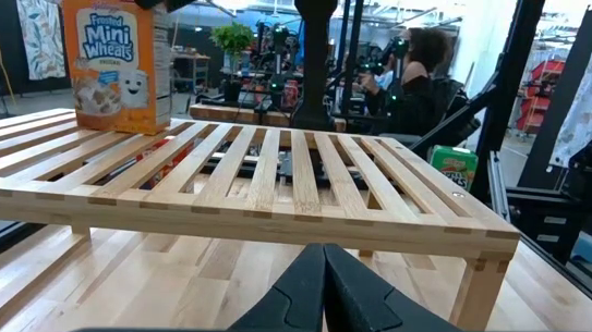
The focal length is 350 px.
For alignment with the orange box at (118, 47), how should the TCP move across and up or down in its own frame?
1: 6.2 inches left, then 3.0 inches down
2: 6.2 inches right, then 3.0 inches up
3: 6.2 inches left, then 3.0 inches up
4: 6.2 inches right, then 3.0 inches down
3
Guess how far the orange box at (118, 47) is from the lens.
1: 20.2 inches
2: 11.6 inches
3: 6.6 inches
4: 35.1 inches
2
